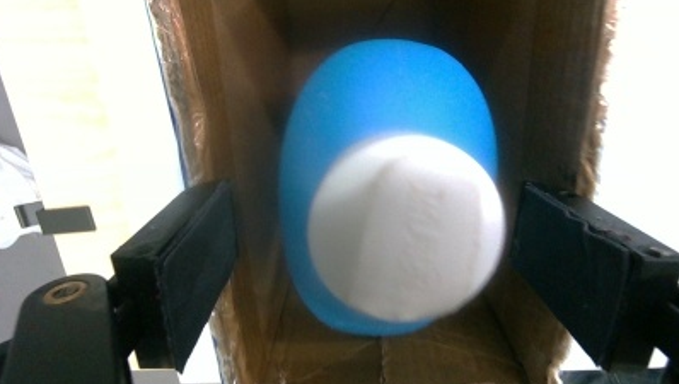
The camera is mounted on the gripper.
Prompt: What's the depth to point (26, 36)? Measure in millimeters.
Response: 255 mm

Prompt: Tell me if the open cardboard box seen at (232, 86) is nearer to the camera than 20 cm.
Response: yes

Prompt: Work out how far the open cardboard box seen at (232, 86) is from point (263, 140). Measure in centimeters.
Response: 3.4 cm

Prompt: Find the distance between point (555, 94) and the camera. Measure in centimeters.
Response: 9.7 cm

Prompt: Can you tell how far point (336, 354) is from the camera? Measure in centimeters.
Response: 13.9 cm

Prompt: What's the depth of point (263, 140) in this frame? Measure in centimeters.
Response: 14.9 cm

